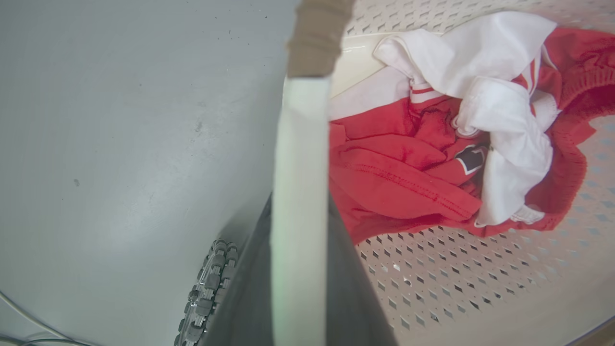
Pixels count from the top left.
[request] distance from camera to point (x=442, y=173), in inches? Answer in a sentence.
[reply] Point (x=442, y=173) is at a depth of 8.3 inches.
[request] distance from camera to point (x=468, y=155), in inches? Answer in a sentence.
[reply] Point (x=468, y=155) is at a depth of 8.1 inches.
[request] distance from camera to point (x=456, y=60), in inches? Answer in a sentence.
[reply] Point (x=456, y=60) is at a depth of 8.1 inches.
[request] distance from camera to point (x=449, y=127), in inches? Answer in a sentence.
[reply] Point (x=449, y=127) is at a depth of 8.4 inches.
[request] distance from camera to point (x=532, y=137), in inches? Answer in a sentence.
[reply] Point (x=532, y=137) is at a depth of 7.1 inches.
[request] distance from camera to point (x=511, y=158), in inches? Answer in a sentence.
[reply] Point (x=511, y=158) is at a depth of 7.5 inches.
